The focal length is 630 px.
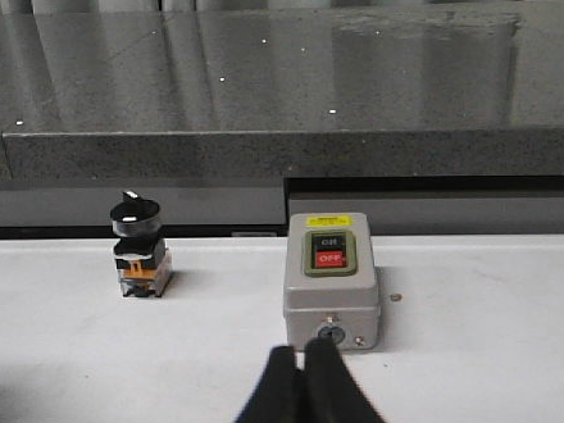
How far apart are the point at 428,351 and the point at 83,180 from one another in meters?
0.307

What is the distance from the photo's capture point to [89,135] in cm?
50.3

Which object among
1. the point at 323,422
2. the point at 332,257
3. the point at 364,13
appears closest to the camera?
the point at 323,422

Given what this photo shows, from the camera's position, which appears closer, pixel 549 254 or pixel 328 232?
pixel 328 232

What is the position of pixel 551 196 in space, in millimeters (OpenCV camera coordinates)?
(217, -12, 506)

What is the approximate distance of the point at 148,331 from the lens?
427 millimetres

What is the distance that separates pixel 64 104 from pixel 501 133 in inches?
14.87

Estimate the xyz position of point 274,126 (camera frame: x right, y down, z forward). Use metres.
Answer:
(-0.006, -0.067, 0.500)

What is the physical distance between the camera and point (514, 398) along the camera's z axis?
13.92 inches

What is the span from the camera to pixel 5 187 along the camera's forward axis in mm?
542

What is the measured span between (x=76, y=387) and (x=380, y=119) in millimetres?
296

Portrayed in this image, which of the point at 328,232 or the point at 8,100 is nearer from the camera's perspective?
the point at 328,232

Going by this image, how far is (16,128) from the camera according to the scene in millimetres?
519

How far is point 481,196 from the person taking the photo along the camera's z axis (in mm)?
511

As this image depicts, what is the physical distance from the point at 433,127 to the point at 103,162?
0.262 m

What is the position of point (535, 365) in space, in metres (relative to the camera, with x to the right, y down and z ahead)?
(0.151, 0.092, 0.375)

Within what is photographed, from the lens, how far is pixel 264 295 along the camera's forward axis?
45.9 centimetres

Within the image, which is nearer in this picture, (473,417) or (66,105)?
(473,417)

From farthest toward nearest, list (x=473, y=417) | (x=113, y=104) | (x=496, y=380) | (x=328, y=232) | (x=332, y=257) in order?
(x=113, y=104) > (x=328, y=232) > (x=332, y=257) > (x=496, y=380) > (x=473, y=417)

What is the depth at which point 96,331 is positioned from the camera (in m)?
0.430

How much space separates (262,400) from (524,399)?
1.008ft

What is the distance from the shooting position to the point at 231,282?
1.563ft

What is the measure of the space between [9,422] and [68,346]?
66 mm
